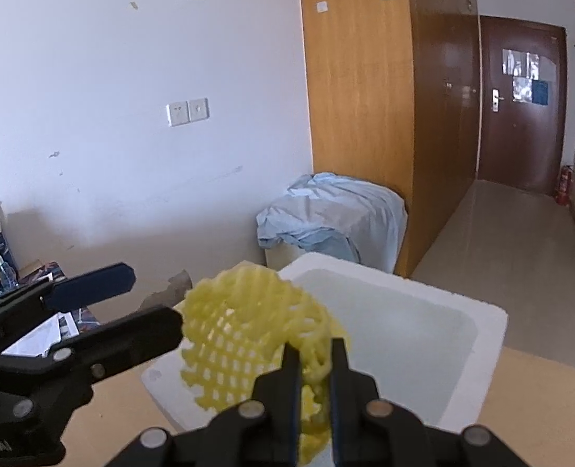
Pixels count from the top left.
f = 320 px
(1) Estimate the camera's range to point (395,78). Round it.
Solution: 1.3m, roughly.
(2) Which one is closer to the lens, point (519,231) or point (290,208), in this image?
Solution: Point (290,208) sits closer.
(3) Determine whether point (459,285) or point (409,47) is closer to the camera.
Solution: That's point (409,47).
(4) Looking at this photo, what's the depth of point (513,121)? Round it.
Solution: It's about 2.8m away.
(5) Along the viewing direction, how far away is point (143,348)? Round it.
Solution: It's roughly 0.1m from the lens.
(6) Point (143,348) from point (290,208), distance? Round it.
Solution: Estimated: 1.4m.
